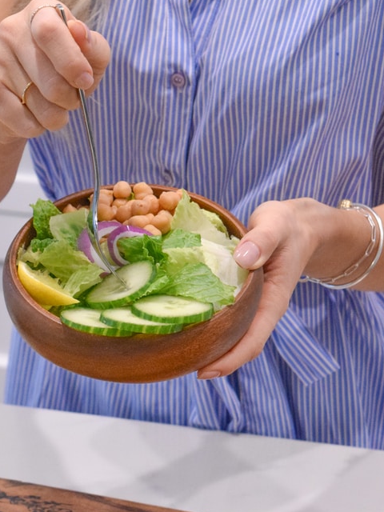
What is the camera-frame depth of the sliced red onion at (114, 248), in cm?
93.0
